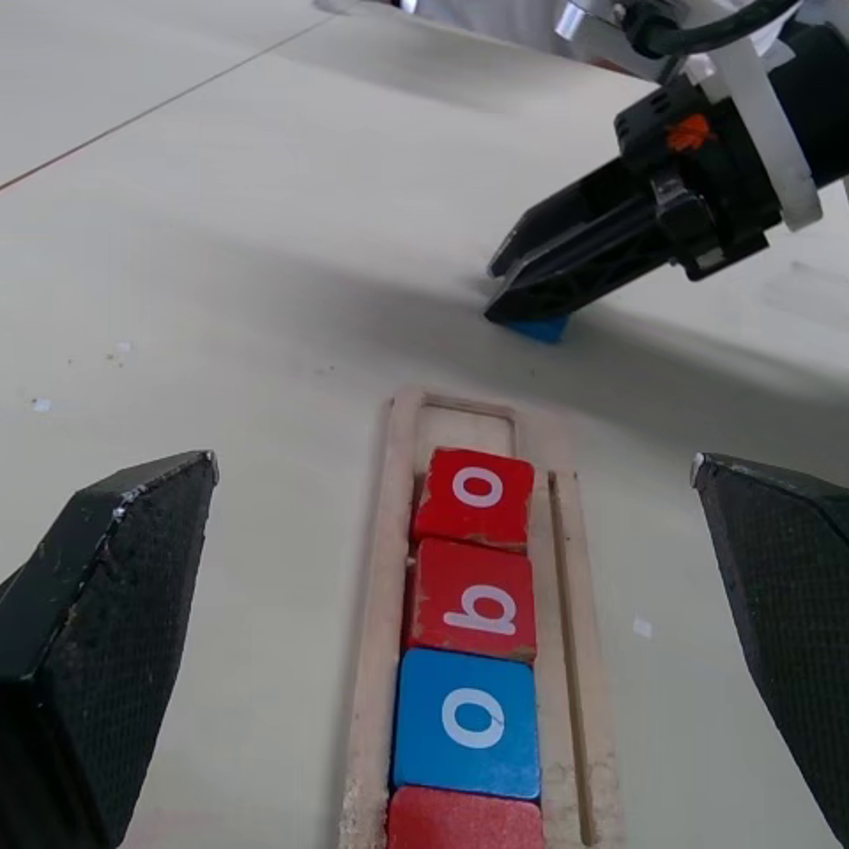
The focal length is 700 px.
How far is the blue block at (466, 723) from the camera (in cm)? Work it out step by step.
Actual size ~ 3.1 cm
Edges: (399, 716), (536, 731)
Apparent size = sqrt((536 - 399)**2 + (731 - 716)**2) = 138 px
Distance = focal length * actual size / apparent size = 700 * 3.1 / 138 = 15.7 cm
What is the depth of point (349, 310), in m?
0.266
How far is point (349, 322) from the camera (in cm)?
26.1
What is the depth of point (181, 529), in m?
0.089
